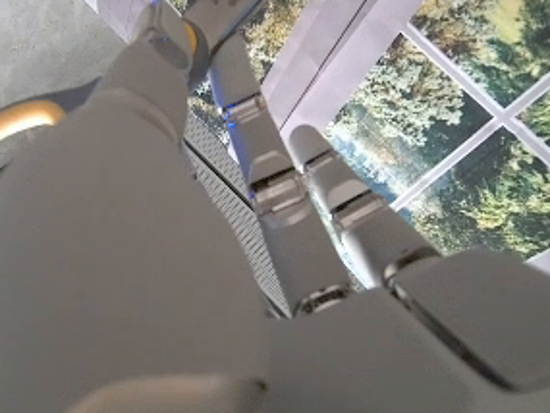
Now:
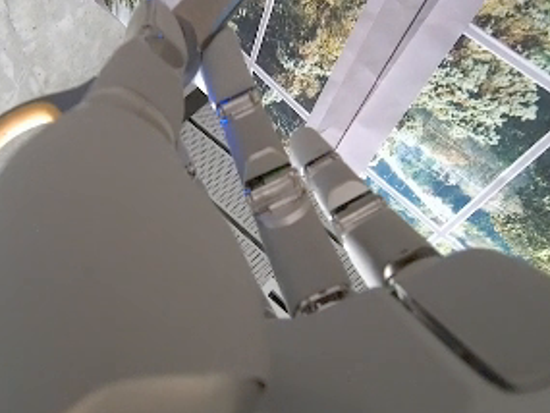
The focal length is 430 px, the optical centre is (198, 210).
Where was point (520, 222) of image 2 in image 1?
[438, 223]
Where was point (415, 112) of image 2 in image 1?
[352, 108]
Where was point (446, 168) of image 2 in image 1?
[376, 166]
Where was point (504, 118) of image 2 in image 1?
[432, 121]
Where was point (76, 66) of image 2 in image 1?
[20, 27]
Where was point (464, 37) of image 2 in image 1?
[401, 36]
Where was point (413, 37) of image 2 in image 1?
[355, 31]
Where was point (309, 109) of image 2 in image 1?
hidden
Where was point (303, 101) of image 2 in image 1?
hidden
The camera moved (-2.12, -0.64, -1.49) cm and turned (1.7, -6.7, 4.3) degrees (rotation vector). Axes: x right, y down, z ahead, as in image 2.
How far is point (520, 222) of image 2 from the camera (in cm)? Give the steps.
Match in image 1: (438, 223)
Lens distortion: small
Without the rotation = (438, 223) rotated by (-1.7, 6.7, -4.3) degrees = (510, 216)
Parallax in x = 510 - 520 = -10 px
Pixels from centre = 510 - 198 = 312 px
Depth = (focal length * move right - pixels from centre * move ahead) / parallax = (430 * (-2.12) - 312 * (-1.49)) / (-10) = (-911.6 - (-464.88)) / (-10) = -446.72 / (-10) = 44.7 cm
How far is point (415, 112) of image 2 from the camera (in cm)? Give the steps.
Match in image 1: (352, 108)
Lens distortion: small, but non-square pixels can throw off triangulation
Depth by eye: about 47.6 cm
